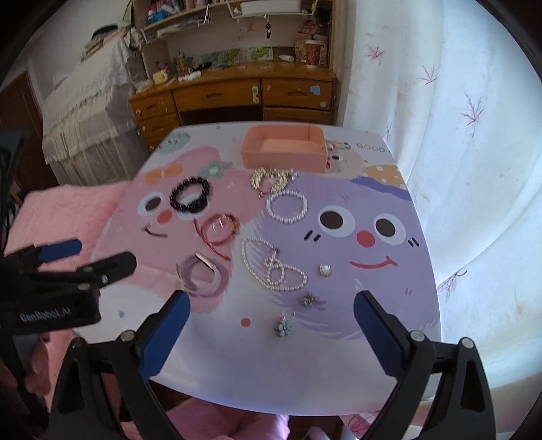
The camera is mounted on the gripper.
- In terms of distance from the camera, by what margin does the surface at column 182, row 197 exceed the surface at column 221, row 376? Give it in millimeters.
= 177
- Please compute the straight-line distance between the surface at column 180, row 149 and the surface at column 113, row 153. Give it in millimeters.
= 1083
- The surface at column 113, row 153 or the surface at column 180, row 149, farther from camera?
= surface at column 113, row 153
- How far off is the surface at column 293, row 374 from the surface at column 350, row 197? Give it in millimeters.
= 314
